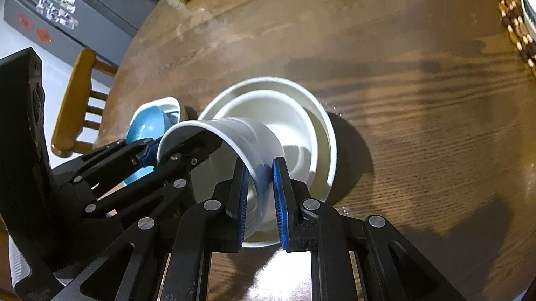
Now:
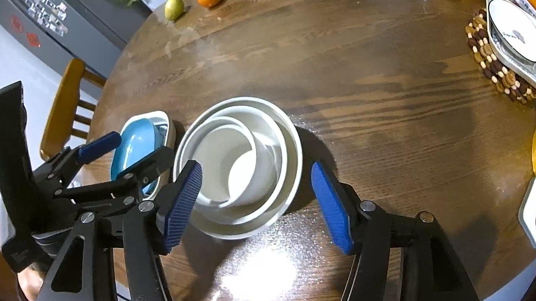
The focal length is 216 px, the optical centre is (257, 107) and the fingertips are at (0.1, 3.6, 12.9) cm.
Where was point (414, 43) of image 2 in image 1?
[449, 18]
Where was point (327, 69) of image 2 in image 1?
[355, 45]
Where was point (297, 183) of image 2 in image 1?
[332, 177]
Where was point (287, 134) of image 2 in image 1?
[314, 121]
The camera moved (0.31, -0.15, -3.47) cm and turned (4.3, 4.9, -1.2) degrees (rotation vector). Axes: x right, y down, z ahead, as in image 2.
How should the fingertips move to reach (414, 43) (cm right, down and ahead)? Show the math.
In image 1: (449, 18)
Lens distortion: too large to triangulate
Estimated depth: about 22.5 cm
Right of the camera: about 21.2 cm
Down from the camera: about -8.7 cm
From the fingertips = (right, down, depth) - fingertips = (21.2, -8.7, 22.5) - (0.1, 3.6, 12.9) = (21.1, -12.3, 9.6) cm
Would closing now pinch that exact spot? no
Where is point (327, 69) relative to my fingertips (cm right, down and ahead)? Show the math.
In image 1: (355, 45)
Lens distortion: too large to triangulate
Estimated depth: about 26.6 cm
Right of the camera: about 9.0 cm
Down from the camera: about -4.9 cm
From the fingertips = (right, down, depth) - fingertips = (9.0, -4.9, 26.6) - (0.1, 3.6, 12.9) = (8.9, -8.5, 13.7) cm
Would closing now pinch that exact spot? no
